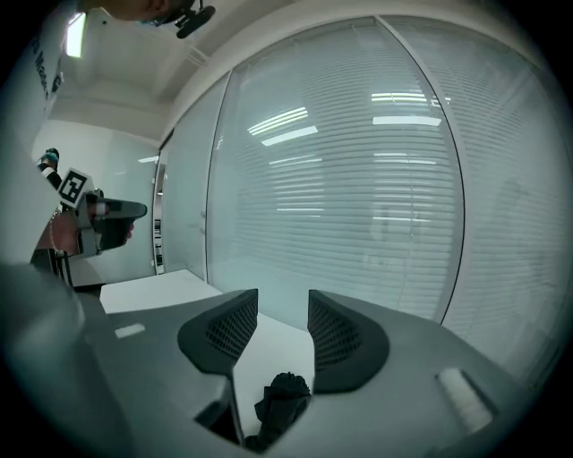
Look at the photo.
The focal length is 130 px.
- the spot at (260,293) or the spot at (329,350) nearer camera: The spot at (329,350).
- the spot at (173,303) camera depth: 46 centimetres.
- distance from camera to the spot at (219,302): 7 centimetres.
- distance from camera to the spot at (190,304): 6 centimetres.
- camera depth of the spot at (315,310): 9 centimetres.
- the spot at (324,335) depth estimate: 8 centimetres.
